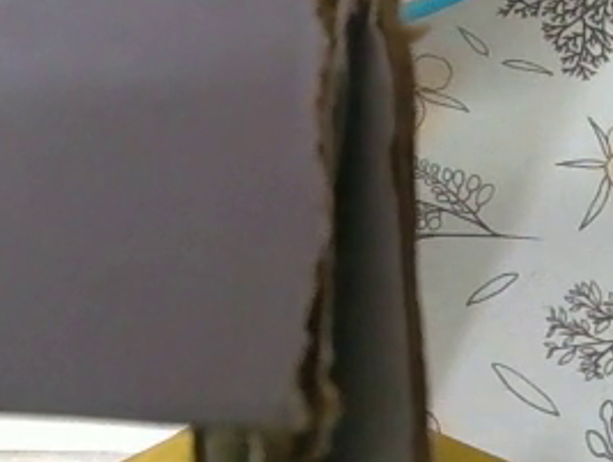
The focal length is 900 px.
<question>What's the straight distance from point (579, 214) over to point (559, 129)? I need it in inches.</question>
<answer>0.7 in</answer>
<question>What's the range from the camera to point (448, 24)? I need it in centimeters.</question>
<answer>18.1 cm</answer>
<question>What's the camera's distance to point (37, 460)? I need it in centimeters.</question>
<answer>16.1 cm</answer>
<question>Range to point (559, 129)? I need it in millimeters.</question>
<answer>177 mm</answer>
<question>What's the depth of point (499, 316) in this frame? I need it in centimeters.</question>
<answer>16.9 cm</answer>
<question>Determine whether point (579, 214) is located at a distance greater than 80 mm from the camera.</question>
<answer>yes</answer>
